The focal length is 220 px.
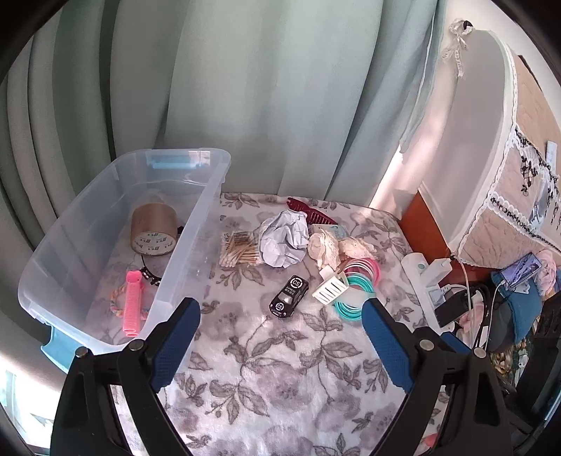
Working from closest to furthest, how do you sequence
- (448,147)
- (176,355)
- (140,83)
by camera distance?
(176,355) → (140,83) → (448,147)

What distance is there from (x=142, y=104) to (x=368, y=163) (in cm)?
50.0

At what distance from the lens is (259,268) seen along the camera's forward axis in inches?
14.35

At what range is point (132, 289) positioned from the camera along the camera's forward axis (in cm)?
26.7

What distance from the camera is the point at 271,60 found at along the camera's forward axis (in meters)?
0.278

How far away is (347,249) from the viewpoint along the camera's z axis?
344mm

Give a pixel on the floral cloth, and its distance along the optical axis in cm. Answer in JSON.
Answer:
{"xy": [280, 368], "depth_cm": 25.2}

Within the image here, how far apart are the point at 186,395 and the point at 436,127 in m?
0.697

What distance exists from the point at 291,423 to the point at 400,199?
56.5 cm

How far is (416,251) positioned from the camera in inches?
17.34

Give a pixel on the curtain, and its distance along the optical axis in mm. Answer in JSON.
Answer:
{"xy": [280, 87], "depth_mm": 326}

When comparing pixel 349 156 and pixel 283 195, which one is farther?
pixel 283 195

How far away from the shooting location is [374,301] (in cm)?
10.4

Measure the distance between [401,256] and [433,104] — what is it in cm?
36.9

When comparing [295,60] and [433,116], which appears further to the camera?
[433,116]

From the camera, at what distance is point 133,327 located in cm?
22.4

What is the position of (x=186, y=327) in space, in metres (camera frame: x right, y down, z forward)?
(-0.044, 0.041, 0.089)

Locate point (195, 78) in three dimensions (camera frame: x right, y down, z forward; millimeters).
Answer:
(-147, -283, 279)

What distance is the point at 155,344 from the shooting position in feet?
0.220

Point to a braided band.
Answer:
[113, 301]

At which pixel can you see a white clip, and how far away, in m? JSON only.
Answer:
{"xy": [329, 287], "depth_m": 0.310}
